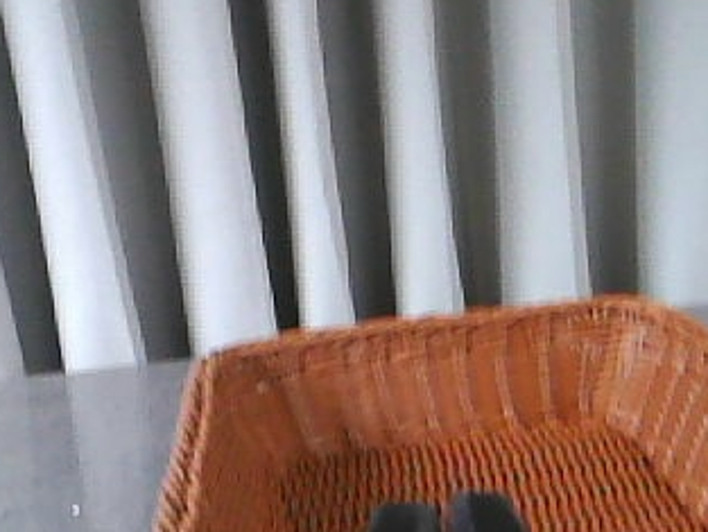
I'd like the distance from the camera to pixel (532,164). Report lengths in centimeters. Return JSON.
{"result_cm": 75.8}
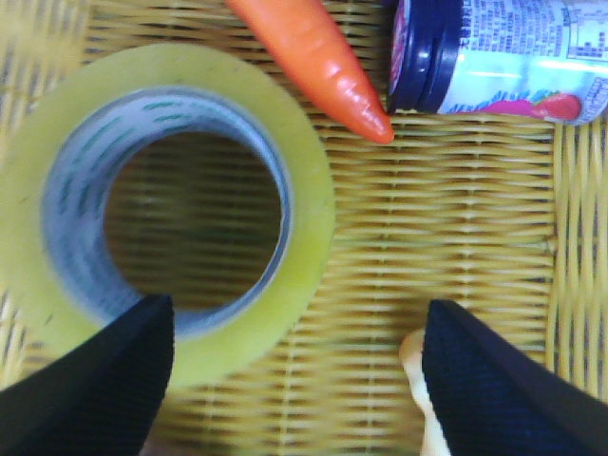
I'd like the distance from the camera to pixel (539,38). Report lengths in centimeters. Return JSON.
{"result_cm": 16.7}
